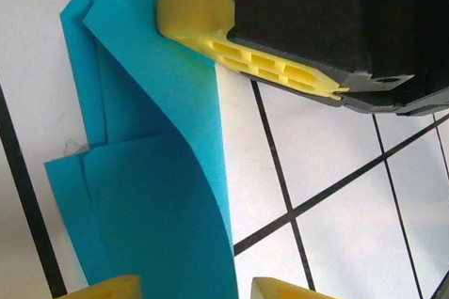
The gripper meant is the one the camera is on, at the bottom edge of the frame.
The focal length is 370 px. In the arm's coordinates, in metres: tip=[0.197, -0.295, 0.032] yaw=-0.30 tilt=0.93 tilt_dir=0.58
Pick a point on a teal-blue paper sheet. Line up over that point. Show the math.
Teal-blue paper sheet: pixel (142, 198)
Where the gripper would land: (147, 285)
Offset right in the picture ≈ -0.003 m
Offset up in the picture ≈ 0.025 m
Picture right, in the arm's axes = (cos(yaw), sin(yaw)) = (cos(-0.30), sin(-0.30)) = (0.955, -0.296)
Picture up, in the arm's axes = (-sin(yaw), cos(yaw)) = (0.296, 0.955)
Move = offset right × picture right + offset up × picture up = -0.003 × (0.955, -0.296) + 0.025 × (0.296, 0.955) = (0.005, 0.025) m
New position = tip + move = (0.197, -0.295) + (0.005, 0.025) = (0.202, -0.270) m
Length of the move = √(0.005² + 0.025²) = 0.025 m
Already lined up (within 0.02 m)? 0.025 ≥ 0.02, so no
